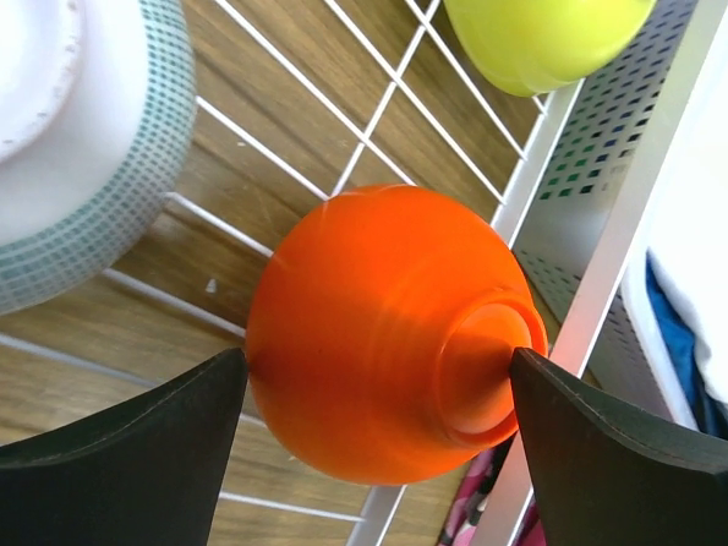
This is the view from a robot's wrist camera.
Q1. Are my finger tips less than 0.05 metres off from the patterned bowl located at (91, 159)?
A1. nope

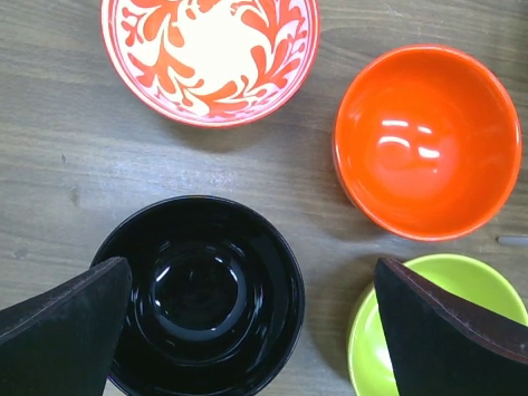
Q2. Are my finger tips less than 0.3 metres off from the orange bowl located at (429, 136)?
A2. yep

